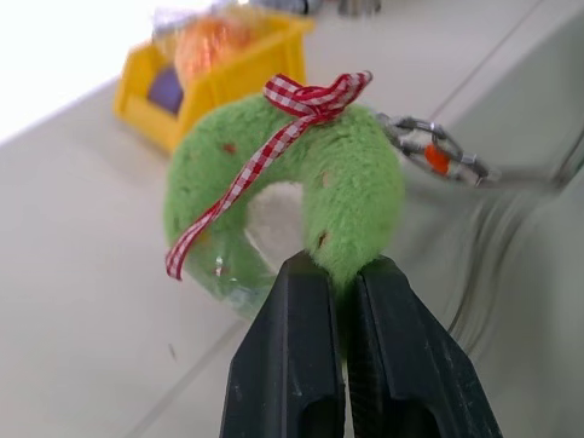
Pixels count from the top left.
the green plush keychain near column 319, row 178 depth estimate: 0.092 meters
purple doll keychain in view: No
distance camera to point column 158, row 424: 0.260 meters
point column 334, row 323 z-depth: 0.069 meters
